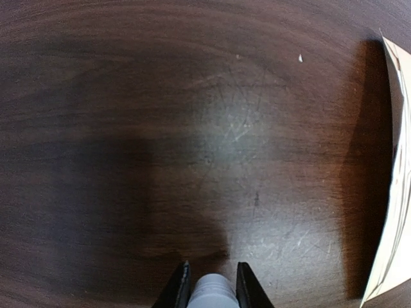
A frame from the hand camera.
checking depth order, the spot at <378, 163> or the small white-grey cylinder at <212, 292> nearer the camera?
[a] the spot at <378, 163>
[b] the small white-grey cylinder at <212, 292>
b
closest to cam between the spot at <342, 247> and the spot at <76, 174>?
[a] the spot at <342, 247>
[b] the spot at <76, 174>
b
Report the depth value at the spot at <333, 234>.
[a] 7.6 cm
[b] 17.7 cm
[c] 5.0 cm
[d] 11.6 cm
d
